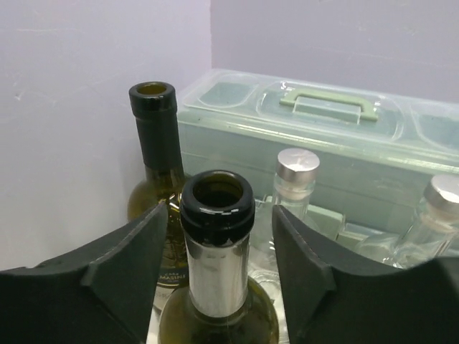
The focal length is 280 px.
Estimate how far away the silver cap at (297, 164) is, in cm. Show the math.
Physical span ~ 3.0 cm
Endpoints: (278, 161), (317, 169)
Span in the image = sqrt((317 - 278)**2 + (169 - 161)**2) = 40 px
Depth = focal length * physical span / span in the image = 280 * 3.0 / 40 = 21.0 cm
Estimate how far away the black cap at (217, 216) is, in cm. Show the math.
Physical span ~ 2.8 cm
Endpoints: (217, 170), (217, 246)
Span in the image = 246 - 170 = 76 px
Depth = focal length * physical span / span in the image = 280 * 2.8 / 76 = 10.3 cm
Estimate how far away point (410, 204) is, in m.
0.30
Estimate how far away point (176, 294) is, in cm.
17.1
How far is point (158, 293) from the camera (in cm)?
26.7
